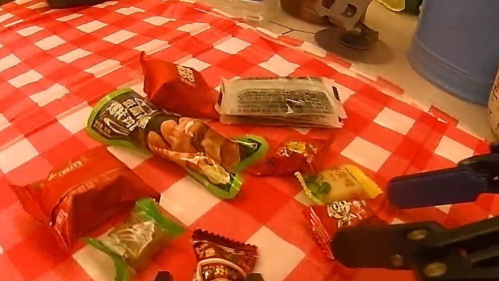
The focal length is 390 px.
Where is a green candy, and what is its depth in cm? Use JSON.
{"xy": [139, 237], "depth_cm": 17.9}
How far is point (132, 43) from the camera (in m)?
0.358
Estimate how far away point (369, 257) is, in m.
0.154
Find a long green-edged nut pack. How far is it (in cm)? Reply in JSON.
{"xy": [170, 138], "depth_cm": 22.0}
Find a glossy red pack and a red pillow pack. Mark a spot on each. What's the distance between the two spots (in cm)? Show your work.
Glossy red pack: at (88, 201), depth ≈ 18.2 cm
Red pillow pack: at (178, 84), depth ≈ 24.8 cm
Difference across the image ≈ 8.4 cm
Depth difference = 24.8 - 18.2 = 6.6 cm
Distance = √(difference across the image² + depth difference²) = √(8.4² + 6.6²) = 10.7 cm
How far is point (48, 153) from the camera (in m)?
0.240
